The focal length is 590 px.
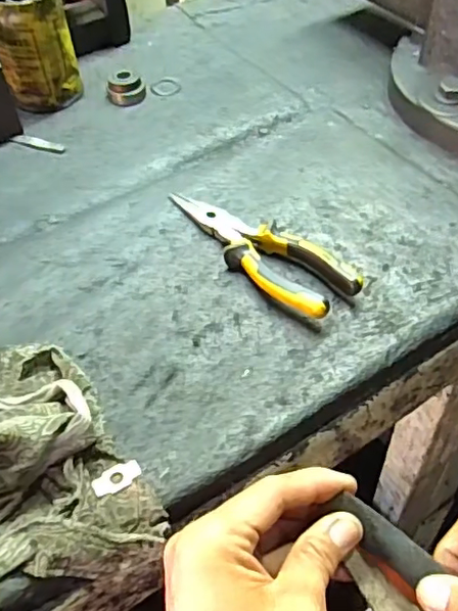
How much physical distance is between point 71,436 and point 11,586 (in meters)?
0.091

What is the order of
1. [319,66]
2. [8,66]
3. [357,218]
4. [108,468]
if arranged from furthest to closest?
[319,66], [8,66], [357,218], [108,468]

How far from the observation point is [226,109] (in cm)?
64.0

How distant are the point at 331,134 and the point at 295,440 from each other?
34.0 cm

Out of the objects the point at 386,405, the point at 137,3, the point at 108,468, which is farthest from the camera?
the point at 137,3

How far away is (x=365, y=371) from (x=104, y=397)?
0.188 metres

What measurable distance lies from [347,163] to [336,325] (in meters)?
0.203

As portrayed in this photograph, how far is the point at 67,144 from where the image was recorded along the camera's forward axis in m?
0.614

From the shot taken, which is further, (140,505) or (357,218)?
(357,218)

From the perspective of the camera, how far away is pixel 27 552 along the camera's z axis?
34.7 centimetres

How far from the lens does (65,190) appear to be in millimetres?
565

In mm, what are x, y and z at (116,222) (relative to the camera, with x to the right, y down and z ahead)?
(-100, -74, 539)

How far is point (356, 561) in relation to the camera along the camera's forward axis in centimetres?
31.3

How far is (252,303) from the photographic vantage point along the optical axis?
0.475 meters

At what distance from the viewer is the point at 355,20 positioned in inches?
30.22

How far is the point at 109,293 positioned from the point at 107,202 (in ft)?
0.359

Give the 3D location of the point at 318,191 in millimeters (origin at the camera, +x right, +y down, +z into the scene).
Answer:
(83, -104, 549)

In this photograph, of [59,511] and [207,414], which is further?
[207,414]

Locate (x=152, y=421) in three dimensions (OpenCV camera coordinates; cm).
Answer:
(-5.3, 8.2, 41.5)

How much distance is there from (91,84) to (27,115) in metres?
0.082

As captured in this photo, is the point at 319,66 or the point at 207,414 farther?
the point at 319,66

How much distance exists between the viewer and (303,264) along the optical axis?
19.11 inches

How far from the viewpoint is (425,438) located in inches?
23.82
